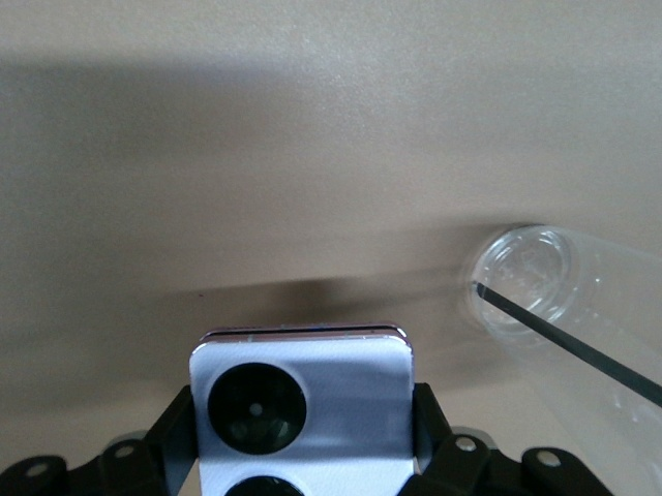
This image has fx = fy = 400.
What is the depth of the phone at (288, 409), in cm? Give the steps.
True span ~ 7.1 cm
Opposite edges: (196, 409), (412, 409)
Span in the image = 412 - 196 = 216 px
Depth = focal length * true span / span in the image = 400 * 7.1 / 216 = 13.1 cm
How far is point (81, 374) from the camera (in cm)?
17.9
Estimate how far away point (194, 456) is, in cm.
13.9
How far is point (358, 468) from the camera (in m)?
0.13
